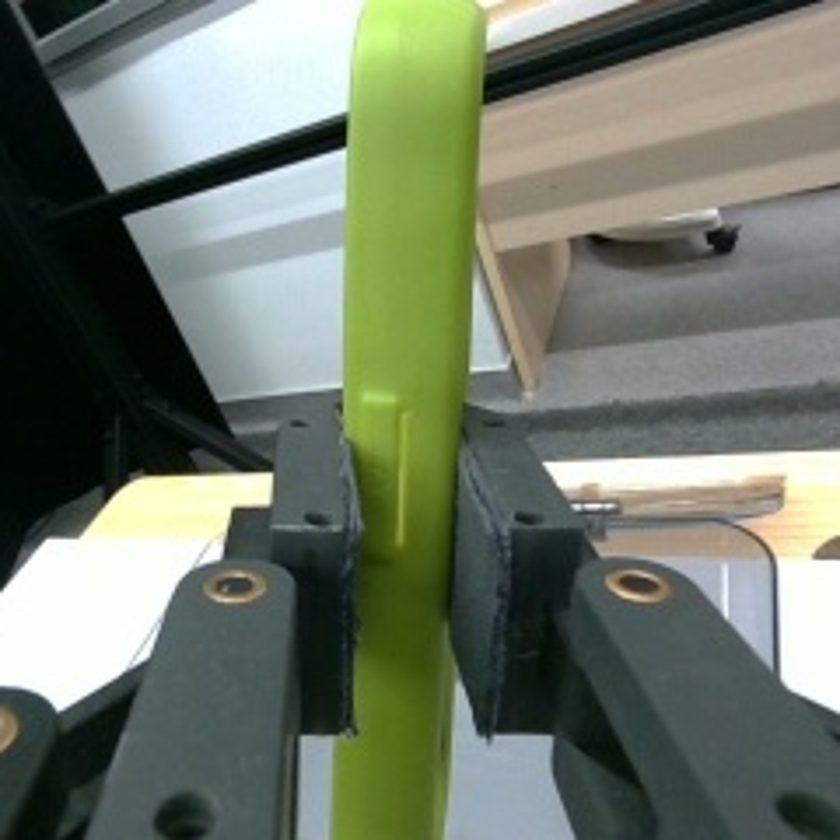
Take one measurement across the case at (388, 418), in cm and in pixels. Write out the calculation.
Physical span ≈ 1.4 cm
Edge pixels: (345, 417), (460, 422)
Span in pixels = sqrt((460 - 345)^2 + (422 - 417)^2) = 115 px
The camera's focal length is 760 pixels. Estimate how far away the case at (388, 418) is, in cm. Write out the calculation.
Depth = focal length * physical span / span in pixels = 760 * 1.4 / 115 = 9.3 cm
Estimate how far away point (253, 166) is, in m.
1.15
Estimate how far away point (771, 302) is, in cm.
153.4
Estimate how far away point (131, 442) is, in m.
1.65
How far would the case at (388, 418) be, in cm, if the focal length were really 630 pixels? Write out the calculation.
Depth = focal length * physical span / span in pixels = 630 * 1.4 / 115 = 7.7 cm
